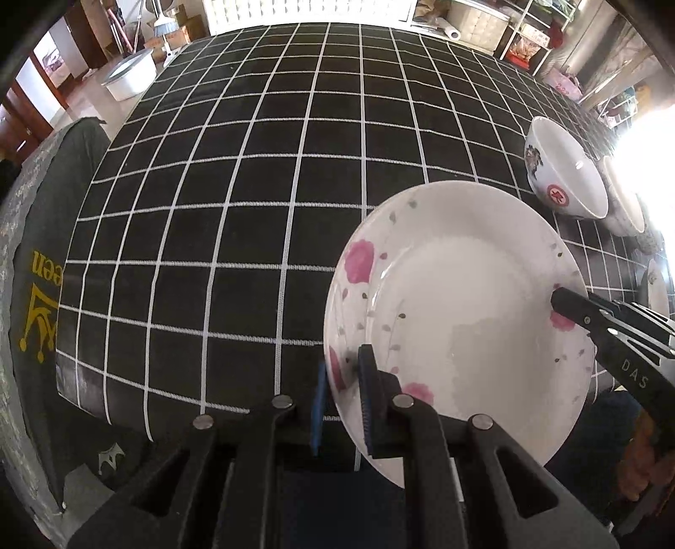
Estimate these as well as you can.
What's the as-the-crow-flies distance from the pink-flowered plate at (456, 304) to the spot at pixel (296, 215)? 12.2 cm
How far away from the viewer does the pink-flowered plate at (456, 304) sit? 14.7 cm
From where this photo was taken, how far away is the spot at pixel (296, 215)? 17.5 cm
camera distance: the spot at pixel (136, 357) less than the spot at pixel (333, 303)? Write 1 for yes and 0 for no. 0
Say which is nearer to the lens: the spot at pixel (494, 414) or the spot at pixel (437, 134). The spot at pixel (494, 414)
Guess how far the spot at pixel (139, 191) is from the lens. 17.3 cm
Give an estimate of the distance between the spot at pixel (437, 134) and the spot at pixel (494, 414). 23.8 cm
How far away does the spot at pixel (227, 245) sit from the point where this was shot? 16.6 cm
